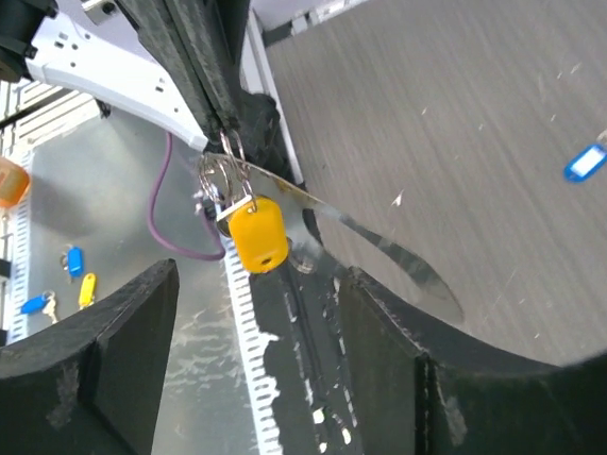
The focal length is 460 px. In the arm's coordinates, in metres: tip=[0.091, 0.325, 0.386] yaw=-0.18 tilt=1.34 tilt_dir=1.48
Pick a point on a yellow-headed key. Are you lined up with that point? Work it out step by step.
Yellow-headed key: pixel (256, 220)
Where the gripper would land if lowered straight down: (399, 382)
Offset right in the picture: about -0.007 m
Offset up in the picture: about 0.027 m
Picture right, in the arm's axes = (cos(yaw), sin(yaw)) = (cos(-0.18), sin(-0.18)) = (0.984, -0.179)
Picture up, in the arm's axes = (-sin(yaw), cos(yaw)) = (0.179, 0.984)
Move = offset right * picture right + offset up * picture up = -0.007 * (0.984, -0.179) + 0.027 * (0.179, 0.984) = (-0.002, 0.028) m
New position = tip + move = (0.091, 0.325) + (-0.002, 0.028) = (0.089, 0.353) m
Length of the move = sqrt((-0.002)^2 + 0.028^2) = 0.028 m
Lined up (within 0.02 m)? 0.028 >= 0.02, so no
